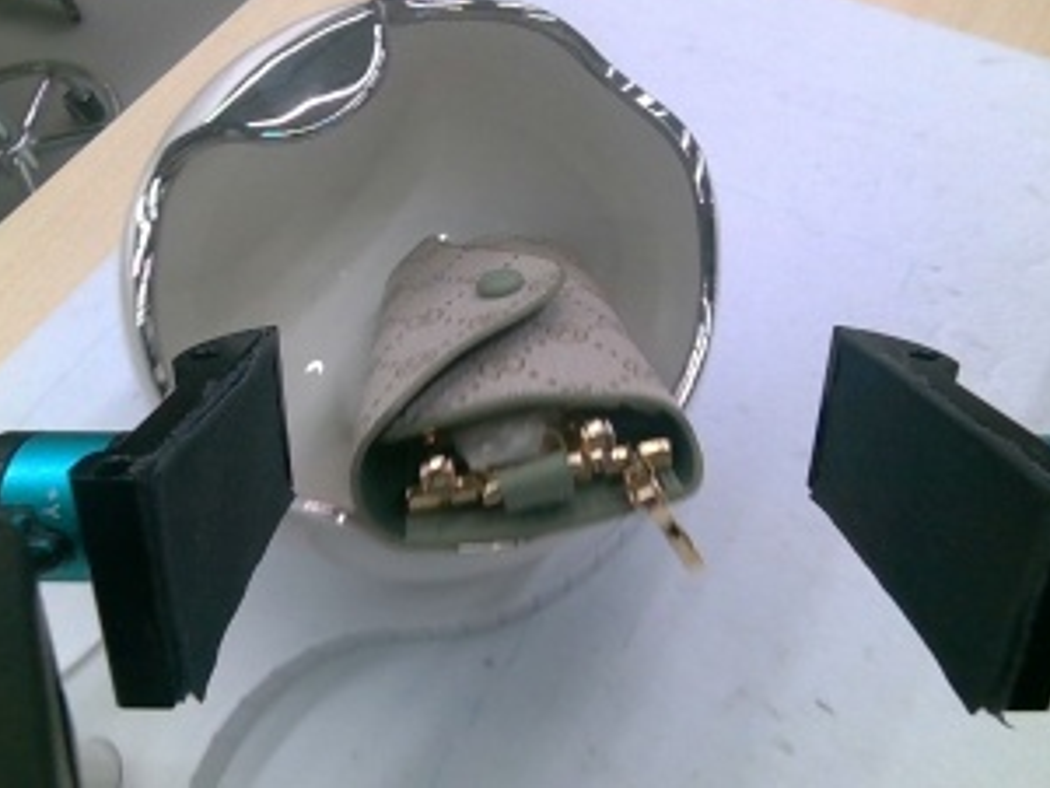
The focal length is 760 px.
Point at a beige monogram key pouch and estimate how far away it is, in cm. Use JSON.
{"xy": [526, 436], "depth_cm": 13.4}
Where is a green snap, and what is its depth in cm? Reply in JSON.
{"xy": [502, 281], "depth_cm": 15.2}
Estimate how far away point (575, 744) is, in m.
0.20
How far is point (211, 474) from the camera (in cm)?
8.1
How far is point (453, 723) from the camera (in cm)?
20.0
